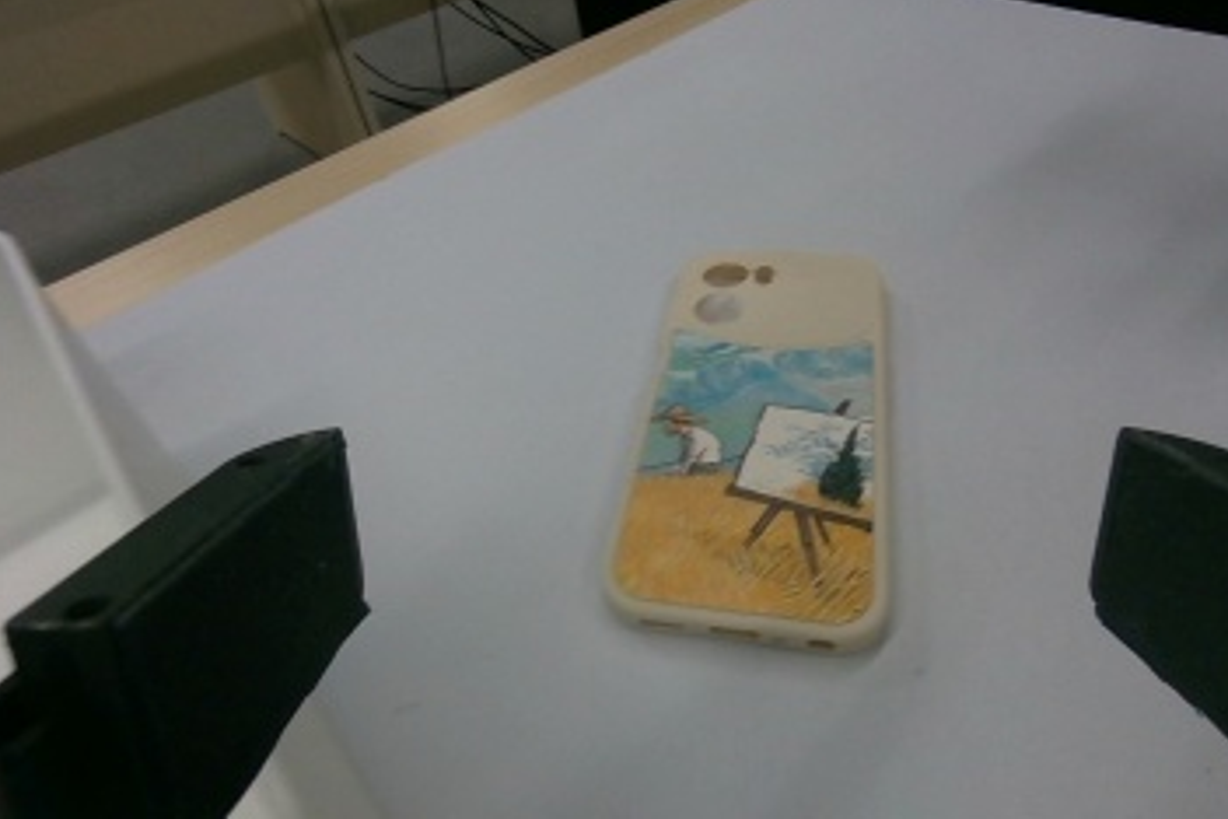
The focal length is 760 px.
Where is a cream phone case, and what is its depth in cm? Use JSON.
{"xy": [750, 533], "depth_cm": 20.8}
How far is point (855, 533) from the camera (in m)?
0.206
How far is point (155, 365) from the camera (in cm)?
30.0
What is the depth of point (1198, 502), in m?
0.064
